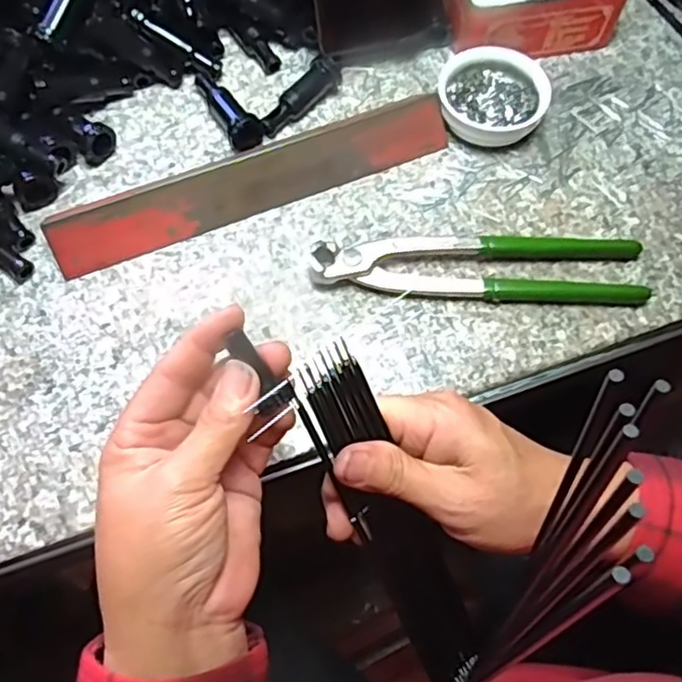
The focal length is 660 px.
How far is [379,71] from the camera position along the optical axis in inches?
18.70

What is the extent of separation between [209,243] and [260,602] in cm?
25.7

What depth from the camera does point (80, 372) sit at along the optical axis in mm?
374

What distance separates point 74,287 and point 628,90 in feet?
1.317

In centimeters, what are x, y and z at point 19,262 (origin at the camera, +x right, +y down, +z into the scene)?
(-19.0, -4.6, 39.0)

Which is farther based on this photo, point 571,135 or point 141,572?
point 571,135

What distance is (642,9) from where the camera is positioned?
1.665ft

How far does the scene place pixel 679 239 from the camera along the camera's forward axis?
16.59 inches

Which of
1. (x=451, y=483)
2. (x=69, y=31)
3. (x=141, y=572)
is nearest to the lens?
(x=141, y=572)

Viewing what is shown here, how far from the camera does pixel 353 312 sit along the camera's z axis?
39.3 centimetres

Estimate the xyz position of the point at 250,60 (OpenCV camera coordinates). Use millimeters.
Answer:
(-65, -203, 477)

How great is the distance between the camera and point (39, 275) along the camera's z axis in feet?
1.308

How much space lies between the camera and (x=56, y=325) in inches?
15.23

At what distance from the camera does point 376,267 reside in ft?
1.298

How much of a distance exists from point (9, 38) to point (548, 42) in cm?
36.1

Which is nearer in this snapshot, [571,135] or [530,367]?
[530,367]

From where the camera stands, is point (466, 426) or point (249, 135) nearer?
point (466, 426)

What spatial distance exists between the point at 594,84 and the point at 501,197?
0.414 ft

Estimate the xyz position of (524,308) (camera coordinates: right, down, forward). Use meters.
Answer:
(0.110, -0.019, 0.397)

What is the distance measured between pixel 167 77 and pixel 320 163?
13.1cm

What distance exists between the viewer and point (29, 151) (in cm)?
39.9

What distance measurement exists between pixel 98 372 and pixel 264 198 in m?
0.148

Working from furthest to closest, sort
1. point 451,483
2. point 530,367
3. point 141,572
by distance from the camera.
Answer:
point 530,367, point 451,483, point 141,572
